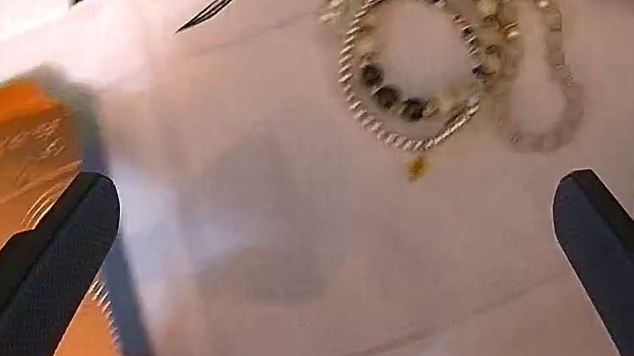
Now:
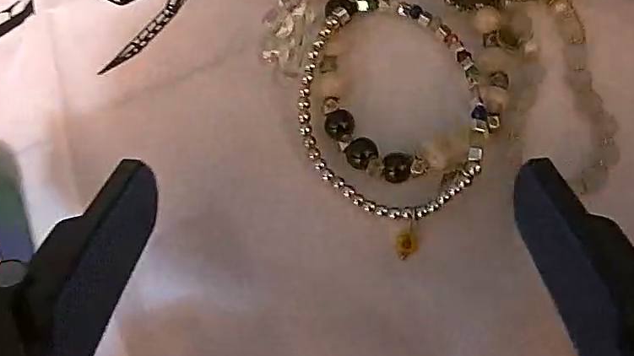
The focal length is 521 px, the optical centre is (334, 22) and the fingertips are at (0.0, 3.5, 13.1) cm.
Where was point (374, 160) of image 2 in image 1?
[396, 104]
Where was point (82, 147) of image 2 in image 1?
[160, 89]
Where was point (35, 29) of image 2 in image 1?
out of view
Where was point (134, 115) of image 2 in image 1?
[207, 64]
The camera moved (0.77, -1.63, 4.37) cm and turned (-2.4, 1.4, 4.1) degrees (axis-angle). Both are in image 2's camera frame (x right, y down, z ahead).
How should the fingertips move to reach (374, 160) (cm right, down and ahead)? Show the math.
Match in image 1: (396, 104)
Lens distortion: small
With the camera's turn undone = (396, 104) rotated by (2.4, -1.4, -4.1) degrees = (388, 77)
Parallax in y = 77 - 160 = -83 px
Pixels from centre = 77 - 22 = 55 px
Depth = (focal length * move down - pixels from centre * move ahead) / parallax = (521 * (-1.63) - 55 * 4.37) / (-83) = (-849.23 - 240.35) / (-83) = -1089.58 / (-83) = 13.1 cm
Right of the camera = (x - centre x) * depth / focal length = (374 - 334) * 13.1 / 521 = 1.0 cm
Down from the camera = (y - centre y) * depth / focal length = (160 - 22) * 13.1 / 521 = 3.5 cm
Offset = (right, down, depth) - fingertips = (1.0, 3.5, 13.1) - (0.0, 3.5, 13.1) = (1.0, 0.0, 0.0) cm
Would the fingertips close on that exact spot? yes
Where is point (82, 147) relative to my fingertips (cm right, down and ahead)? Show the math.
Match in image 1: (160, 89)
Lens distortion: too large to triangulate
Estimated depth: about 14.0 cm
Right of the camera: about -7.6 cm
Down from the camera: about 3.7 cm
Offset = (right, down, depth) - fingertips = (-7.6, 3.7, 14.0) - (0.0, 3.5, 13.1) = (-7.6, 0.2, 0.9) cm
Would the fingertips close on that exact spot? no
